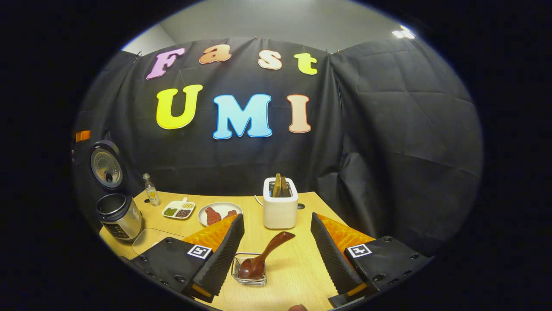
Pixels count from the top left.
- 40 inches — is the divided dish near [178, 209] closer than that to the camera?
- Yes
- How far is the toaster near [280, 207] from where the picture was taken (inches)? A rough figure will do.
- 17 inches
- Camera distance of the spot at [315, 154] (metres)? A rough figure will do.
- 0.92 metres
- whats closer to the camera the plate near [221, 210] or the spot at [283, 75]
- The plate near [221, 210]
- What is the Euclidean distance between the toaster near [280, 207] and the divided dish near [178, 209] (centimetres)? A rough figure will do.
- 51 centimetres
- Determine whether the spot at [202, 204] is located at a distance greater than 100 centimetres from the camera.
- No
